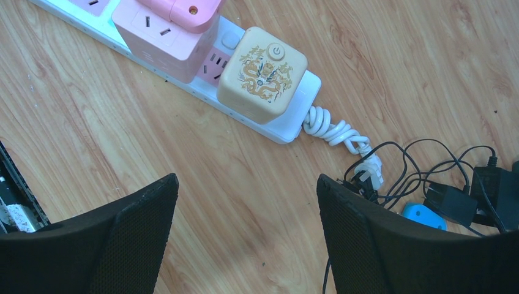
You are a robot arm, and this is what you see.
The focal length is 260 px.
If someone behind the camera can't find the pink adapter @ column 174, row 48, should I say check to the left or right of the white power strip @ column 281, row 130?
left
Suppose someone pokes the pink adapter so it slides left in the picture; does it go away from the centre or toward the centre of the frame?
away from the centre
